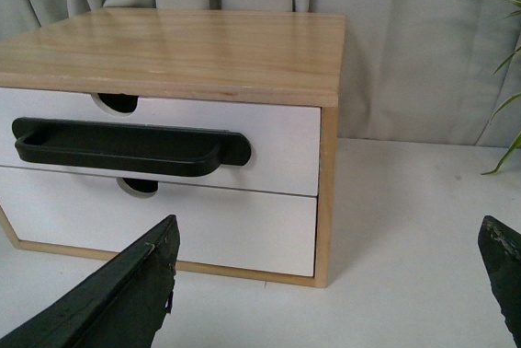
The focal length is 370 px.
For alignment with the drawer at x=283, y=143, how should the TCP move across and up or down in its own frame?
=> 1.5 centimeters left / 7.1 centimeters down
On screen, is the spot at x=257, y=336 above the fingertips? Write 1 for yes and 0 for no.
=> 0
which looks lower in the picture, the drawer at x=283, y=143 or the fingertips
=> the fingertips
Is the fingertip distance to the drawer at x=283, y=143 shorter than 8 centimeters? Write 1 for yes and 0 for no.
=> 0
